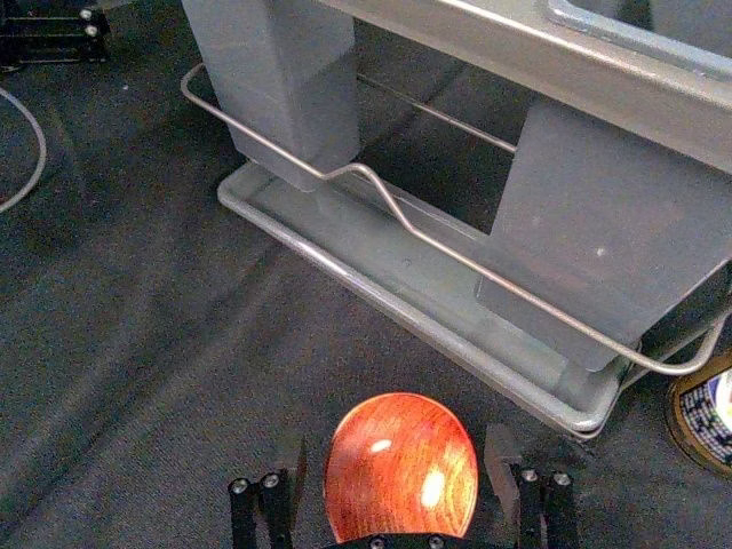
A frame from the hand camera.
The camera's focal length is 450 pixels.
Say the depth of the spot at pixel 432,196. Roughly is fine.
I'd estimate 0.27 metres.
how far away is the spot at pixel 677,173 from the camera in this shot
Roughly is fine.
About 0.10 metres.
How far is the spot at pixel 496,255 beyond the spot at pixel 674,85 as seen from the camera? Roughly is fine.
Estimated 0.08 metres.
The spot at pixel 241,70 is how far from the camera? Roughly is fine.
That's 0.19 metres.
